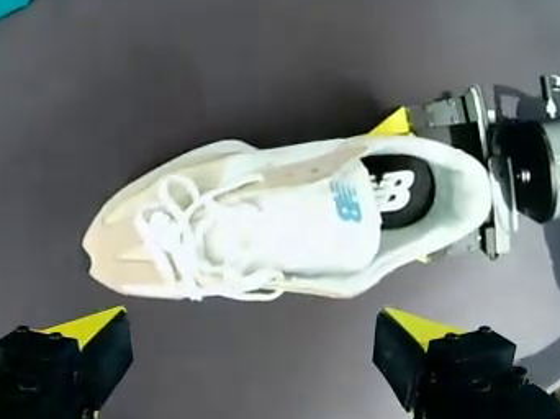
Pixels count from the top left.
To push the black insole off the farther of the photo's left and right edges, which side of it do I poke, left or right?
Right.

If every pixel's y were replaced by height minus y, which side would the black insole land on, left or right?
Right.

